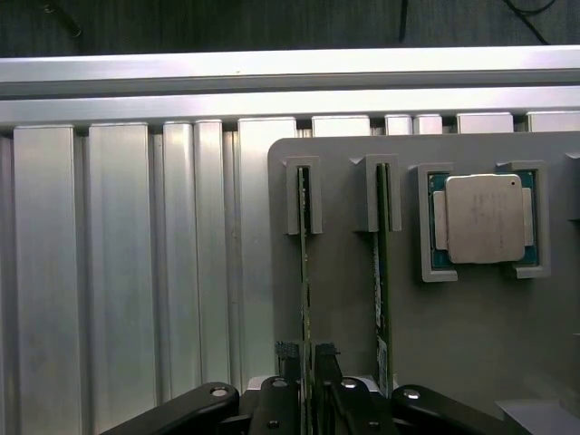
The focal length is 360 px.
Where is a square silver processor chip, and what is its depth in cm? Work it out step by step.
Position in the image: (486, 218)
Endpoints: (483, 174), (487, 263)
Size in pixels = sqrt((487 - 483)^2 + (263 - 174)^2) = 89 px
Physical size ≈ 4.3 cm
Distance from the camera = focal length * physical size / size in pixels = 360 * 4.3 / 89 = 17.4 cm
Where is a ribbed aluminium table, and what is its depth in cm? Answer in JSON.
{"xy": [117, 271], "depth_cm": 18.7}
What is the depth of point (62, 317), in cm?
18.5
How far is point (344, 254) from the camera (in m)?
0.183
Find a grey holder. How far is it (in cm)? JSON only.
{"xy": [470, 335], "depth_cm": 18.4}
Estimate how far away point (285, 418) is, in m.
0.090
